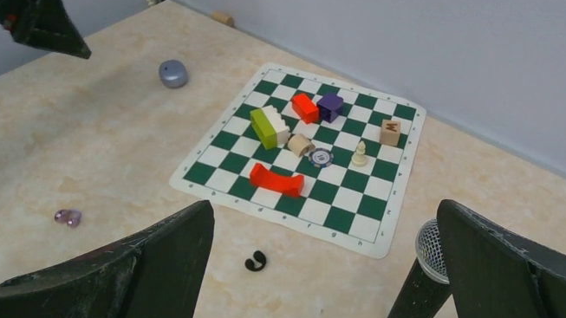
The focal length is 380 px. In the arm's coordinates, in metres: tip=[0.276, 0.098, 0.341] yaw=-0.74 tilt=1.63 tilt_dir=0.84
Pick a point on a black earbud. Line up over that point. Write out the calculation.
Black earbud: at (260, 256)
Where the gripper would land: below the image
Gap right in the image ≈ -0.062 m
Gap up in the image ≈ 0.149 m
Image right, in the arm's axes = (cos(yaw), sin(yaw)) = (cos(-0.74), sin(-0.74)) = (0.738, -0.674)
Image up, in the arm's axes = (-sin(yaw), cos(yaw)) = (0.674, 0.738)
Move = gap right × image right + gap up × image up = -0.062 × (0.738, -0.674) + 0.149 × (0.674, 0.738) = (0.055, 0.152) m
Goal = tip + move = (0.276, 0.098) + (0.055, 0.152) = (0.331, 0.250) m
Distance to move = √(0.055² + 0.152²) = 0.162 m
Lined up to begin with (within 0.02 m)? 0.162 ≥ 0.02, so no
